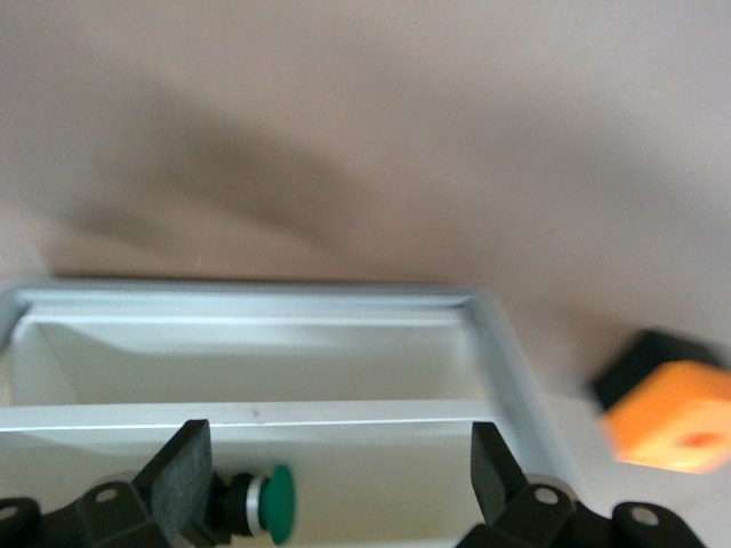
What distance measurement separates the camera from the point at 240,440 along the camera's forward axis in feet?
0.676

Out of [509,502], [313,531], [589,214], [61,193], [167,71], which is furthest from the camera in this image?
[313,531]

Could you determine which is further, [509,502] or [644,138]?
[644,138]

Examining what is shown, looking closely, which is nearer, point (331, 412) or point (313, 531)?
point (331, 412)

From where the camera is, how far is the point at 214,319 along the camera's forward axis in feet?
0.809

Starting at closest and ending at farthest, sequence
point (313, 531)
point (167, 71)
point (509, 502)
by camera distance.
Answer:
point (509, 502) → point (167, 71) → point (313, 531)

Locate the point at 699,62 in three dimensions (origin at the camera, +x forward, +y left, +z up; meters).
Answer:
(0.203, -0.152, 0.100)

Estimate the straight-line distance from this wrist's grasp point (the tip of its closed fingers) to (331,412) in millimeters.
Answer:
43

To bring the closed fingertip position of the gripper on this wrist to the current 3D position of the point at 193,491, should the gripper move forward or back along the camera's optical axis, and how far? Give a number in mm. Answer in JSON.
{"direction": "back", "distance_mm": 29}

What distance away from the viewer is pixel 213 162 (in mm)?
218

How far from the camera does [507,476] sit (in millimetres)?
116

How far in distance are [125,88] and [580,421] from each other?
41.1cm

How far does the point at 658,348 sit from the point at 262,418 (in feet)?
0.902

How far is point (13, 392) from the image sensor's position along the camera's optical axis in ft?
0.749

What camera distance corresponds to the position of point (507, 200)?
0.797 ft

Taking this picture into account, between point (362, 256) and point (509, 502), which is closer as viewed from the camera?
point (509, 502)

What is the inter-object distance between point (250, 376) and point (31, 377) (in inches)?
4.61

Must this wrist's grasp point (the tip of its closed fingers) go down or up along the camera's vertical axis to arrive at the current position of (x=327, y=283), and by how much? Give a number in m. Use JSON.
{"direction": "up", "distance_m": 0.059}

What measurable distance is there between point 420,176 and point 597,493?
17.51 inches

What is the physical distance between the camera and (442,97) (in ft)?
0.675

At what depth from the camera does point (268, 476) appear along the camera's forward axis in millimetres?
230

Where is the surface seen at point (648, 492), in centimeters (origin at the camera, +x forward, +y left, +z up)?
(48.8, -31.0, -23.8)

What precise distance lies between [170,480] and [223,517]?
11.9 cm

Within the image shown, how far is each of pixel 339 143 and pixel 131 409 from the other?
0.156m

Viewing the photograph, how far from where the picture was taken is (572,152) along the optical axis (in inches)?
8.96

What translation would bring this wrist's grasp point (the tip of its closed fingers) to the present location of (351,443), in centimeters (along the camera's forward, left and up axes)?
(5.3, -0.2, -1.9)

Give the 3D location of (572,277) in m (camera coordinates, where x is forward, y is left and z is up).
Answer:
(0.282, -0.130, 0.001)
